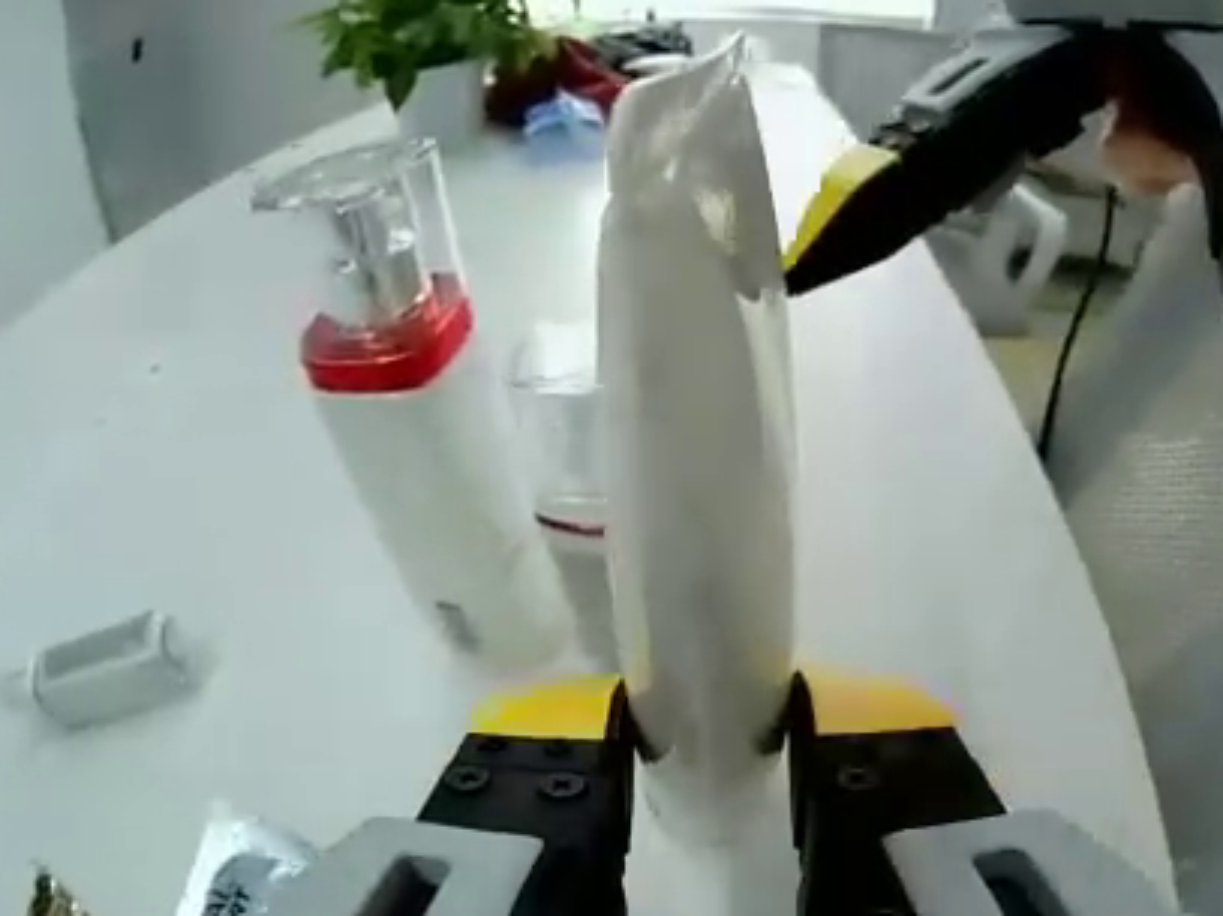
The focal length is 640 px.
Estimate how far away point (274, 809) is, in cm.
14.5
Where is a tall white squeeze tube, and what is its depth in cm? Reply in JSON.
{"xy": [692, 310], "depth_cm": 7.1}
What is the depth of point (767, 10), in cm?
186.3
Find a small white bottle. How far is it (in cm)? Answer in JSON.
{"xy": [404, 382], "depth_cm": 12.8}
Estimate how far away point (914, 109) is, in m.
0.165
